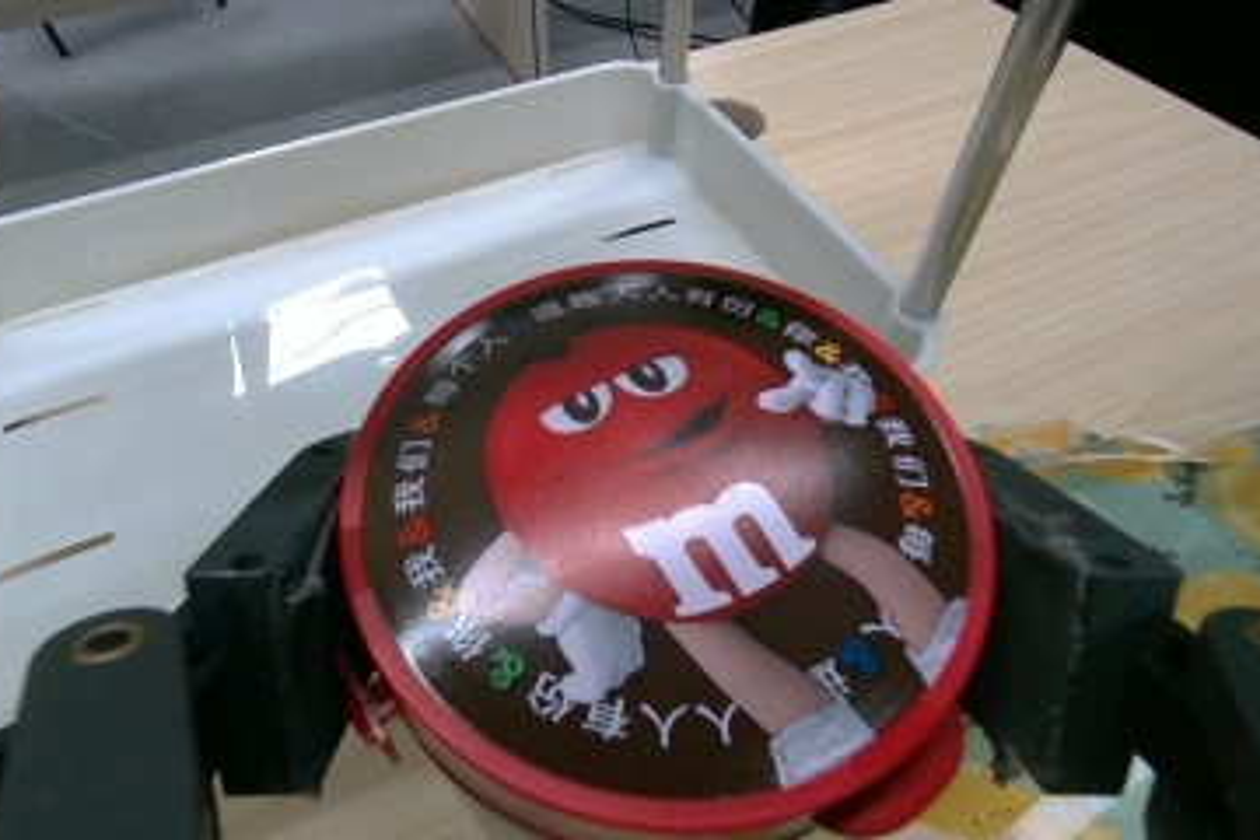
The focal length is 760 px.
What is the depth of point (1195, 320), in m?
0.339
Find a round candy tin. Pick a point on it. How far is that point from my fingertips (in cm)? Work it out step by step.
Where the fingertips would meet: pixel (642, 470), depth ~ 11.4 cm
Round candy tin: pixel (666, 519), depth ~ 7.7 cm
Ahead = object depth - fingertip depth = 7.7 - 11.4 = -3.7 cm
Right of the fingertips ~ -0.1 cm
Down from the fingertips ~ 0.3 cm
Distance = sqrt(ahead**2 + right**2 + down**2) = sqrt((-3.7)**2 + (-0.1)**2 + 0.3**2) = 3.7 cm
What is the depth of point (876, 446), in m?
0.082
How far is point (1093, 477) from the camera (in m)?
0.255
